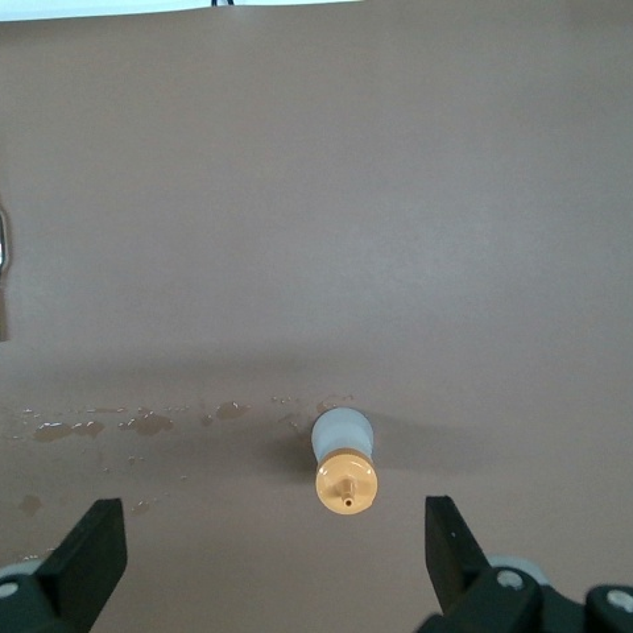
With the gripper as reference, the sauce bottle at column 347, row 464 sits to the right.
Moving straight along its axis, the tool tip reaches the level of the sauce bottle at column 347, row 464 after 262 mm.
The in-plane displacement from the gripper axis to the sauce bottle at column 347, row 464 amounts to 45 mm right and 96 mm down.
